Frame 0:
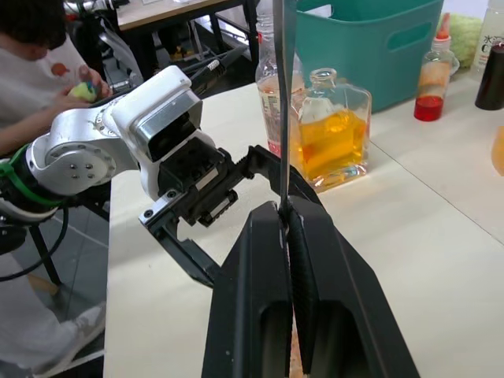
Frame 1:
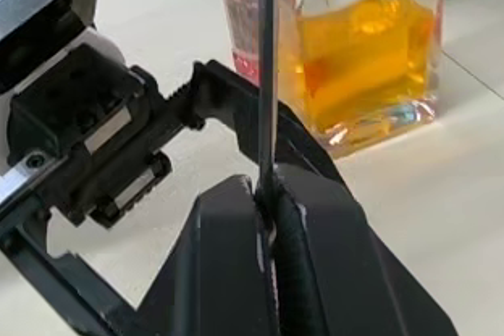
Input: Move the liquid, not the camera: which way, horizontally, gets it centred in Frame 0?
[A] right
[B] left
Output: B
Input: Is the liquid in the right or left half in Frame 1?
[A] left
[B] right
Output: B
